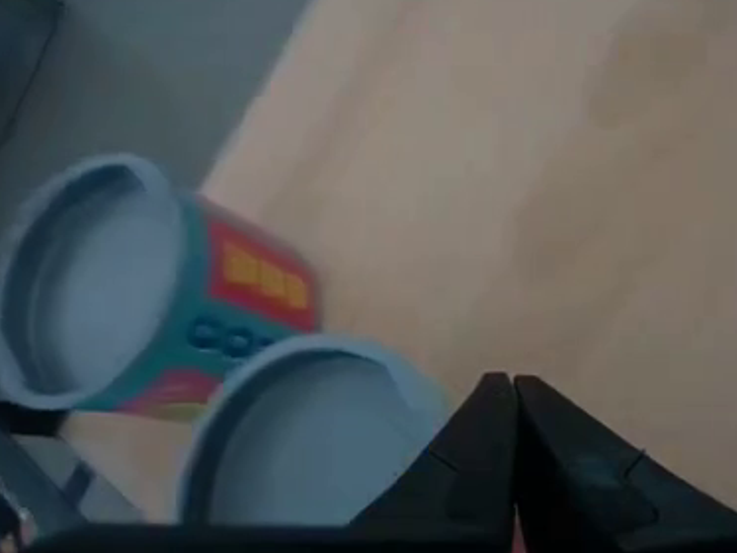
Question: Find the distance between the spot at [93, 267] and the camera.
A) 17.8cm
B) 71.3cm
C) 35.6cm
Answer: A) 17.8cm

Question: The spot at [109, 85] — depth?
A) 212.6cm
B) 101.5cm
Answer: A) 212.6cm

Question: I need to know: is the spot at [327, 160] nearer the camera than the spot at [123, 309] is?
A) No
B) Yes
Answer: A) No

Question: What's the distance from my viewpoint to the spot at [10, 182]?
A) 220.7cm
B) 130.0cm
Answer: A) 220.7cm

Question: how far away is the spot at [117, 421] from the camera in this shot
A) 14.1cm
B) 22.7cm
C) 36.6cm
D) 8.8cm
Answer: B) 22.7cm

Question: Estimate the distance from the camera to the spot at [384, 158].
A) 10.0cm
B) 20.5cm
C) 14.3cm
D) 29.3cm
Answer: B) 20.5cm

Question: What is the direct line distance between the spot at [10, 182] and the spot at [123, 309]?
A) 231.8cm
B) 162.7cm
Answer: A) 231.8cm

